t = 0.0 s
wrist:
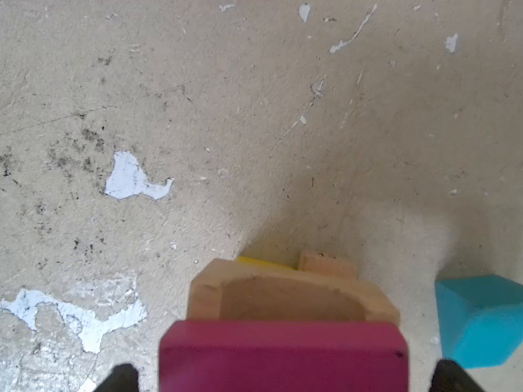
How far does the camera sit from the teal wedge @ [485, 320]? 14.1 centimeters.
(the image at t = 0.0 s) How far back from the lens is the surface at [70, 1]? 17.9 centimeters.
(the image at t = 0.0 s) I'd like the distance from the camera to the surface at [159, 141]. 18.0 centimeters.
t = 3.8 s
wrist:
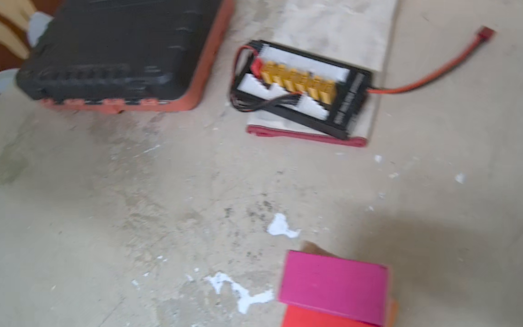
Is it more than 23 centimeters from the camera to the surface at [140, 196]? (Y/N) Y.
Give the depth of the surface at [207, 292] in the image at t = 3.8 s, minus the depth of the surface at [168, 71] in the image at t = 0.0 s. 10.8 centimeters.
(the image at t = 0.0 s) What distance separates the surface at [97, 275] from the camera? 18.4 centimeters.
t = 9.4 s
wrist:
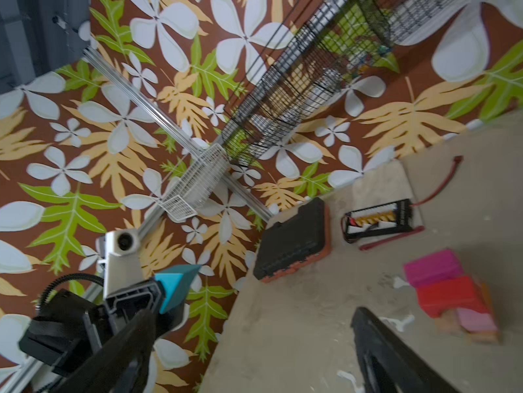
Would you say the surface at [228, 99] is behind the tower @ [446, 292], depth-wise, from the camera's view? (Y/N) Y.
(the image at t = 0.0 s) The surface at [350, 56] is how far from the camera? 17.3 centimeters.
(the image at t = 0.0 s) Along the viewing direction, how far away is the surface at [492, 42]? 17.0 centimeters.
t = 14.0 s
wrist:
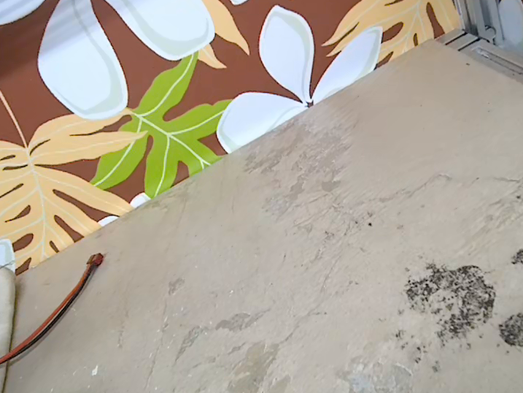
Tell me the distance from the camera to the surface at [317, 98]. 60.6 centimeters.
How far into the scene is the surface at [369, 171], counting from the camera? 41.3 centimeters.
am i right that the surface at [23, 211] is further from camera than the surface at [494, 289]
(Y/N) Y.
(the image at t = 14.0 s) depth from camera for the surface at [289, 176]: 47.2 centimeters.
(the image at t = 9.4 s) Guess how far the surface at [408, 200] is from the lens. 47.3 centimeters.
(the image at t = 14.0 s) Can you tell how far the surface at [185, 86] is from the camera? 57.8 centimeters.
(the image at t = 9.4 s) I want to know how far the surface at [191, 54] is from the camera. 64.3 centimeters.
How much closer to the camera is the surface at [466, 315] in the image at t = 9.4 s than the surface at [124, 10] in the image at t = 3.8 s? 16.2 centimeters.
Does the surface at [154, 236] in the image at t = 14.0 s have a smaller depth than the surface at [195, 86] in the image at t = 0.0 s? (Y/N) N.
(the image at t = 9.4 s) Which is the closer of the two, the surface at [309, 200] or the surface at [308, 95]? The surface at [308, 95].
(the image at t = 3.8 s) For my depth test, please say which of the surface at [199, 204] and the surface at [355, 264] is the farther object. The surface at [199, 204].
